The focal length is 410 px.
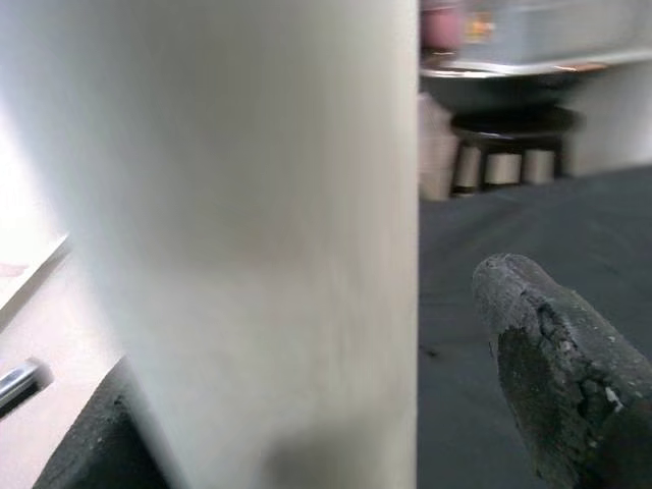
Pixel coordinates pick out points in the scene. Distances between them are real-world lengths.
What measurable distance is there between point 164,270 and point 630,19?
101.9cm

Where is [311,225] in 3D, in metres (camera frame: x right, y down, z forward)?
(-0.002, -0.003, 0.064)

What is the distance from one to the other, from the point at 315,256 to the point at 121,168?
0.031 meters

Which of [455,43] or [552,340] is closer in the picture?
[552,340]

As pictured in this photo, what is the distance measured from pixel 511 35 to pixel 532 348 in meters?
0.856

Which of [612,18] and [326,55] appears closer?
[326,55]

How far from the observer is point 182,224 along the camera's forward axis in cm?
6.0

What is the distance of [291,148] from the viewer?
0.199 feet

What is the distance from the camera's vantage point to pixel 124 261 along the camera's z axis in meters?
0.062

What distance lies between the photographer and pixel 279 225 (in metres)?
0.063

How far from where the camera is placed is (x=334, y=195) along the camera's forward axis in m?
0.065

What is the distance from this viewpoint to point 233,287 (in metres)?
0.064

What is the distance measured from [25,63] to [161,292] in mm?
35

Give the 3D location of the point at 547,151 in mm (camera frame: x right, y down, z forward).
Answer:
(477, -197, 889)

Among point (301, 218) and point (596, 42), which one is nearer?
point (301, 218)

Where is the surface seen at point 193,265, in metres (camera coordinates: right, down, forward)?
(-0.020, 0.003, 0.062)

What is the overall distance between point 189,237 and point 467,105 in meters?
0.868

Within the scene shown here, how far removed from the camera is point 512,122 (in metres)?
0.885

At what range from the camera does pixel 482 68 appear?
2.539 feet

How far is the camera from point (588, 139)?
2.798 ft

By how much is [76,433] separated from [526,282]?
0.081m
